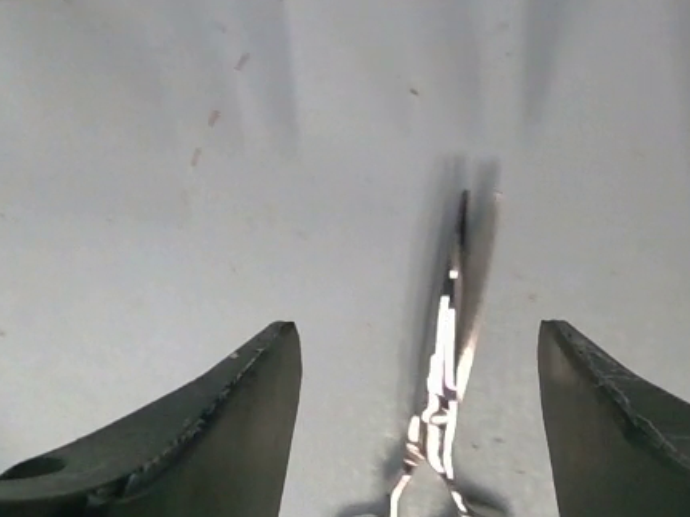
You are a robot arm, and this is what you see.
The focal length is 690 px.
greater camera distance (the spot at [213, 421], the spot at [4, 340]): the spot at [4, 340]
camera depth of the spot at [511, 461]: 0.22m
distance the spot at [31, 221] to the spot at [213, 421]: 0.11m
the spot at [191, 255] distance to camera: 0.19m
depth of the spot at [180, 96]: 0.16m
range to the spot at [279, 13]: 0.15m
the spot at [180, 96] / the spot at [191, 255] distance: 0.04m
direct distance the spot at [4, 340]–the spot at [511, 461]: 0.16m
